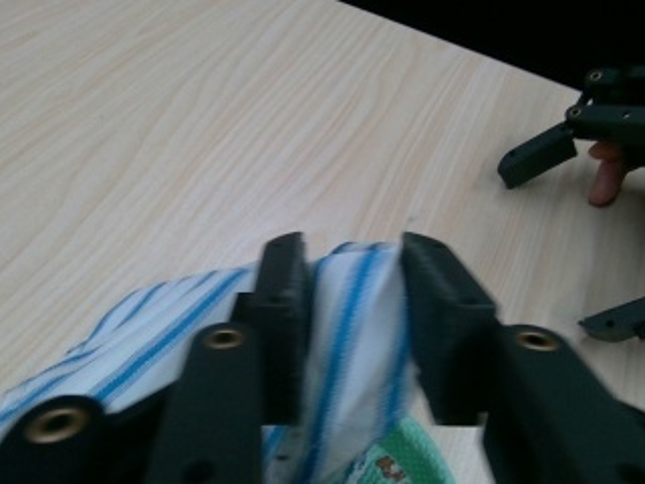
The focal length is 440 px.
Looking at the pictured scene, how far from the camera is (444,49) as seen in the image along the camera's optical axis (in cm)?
33.8

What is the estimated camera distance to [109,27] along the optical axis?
30.5cm

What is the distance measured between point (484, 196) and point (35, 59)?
0.973 ft

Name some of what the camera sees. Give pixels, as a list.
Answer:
- green cloth (398, 458)

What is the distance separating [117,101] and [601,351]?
0.29 m

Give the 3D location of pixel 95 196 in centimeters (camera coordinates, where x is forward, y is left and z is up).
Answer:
(22.1, 11.7, 2.3)

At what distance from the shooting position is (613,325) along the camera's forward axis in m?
0.19

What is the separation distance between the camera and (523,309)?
213mm

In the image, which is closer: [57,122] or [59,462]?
[59,462]

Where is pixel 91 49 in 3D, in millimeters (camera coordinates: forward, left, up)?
(289, 156, 130)

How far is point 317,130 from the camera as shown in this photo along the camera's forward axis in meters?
0.27

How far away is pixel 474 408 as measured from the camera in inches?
3.12

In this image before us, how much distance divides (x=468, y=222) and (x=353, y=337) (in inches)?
6.97

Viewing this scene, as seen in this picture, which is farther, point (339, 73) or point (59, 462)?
point (339, 73)

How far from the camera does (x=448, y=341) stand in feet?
0.25

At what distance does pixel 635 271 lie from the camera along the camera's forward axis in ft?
0.77

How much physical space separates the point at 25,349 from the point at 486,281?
0.688 feet

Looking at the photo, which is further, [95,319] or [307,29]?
[307,29]
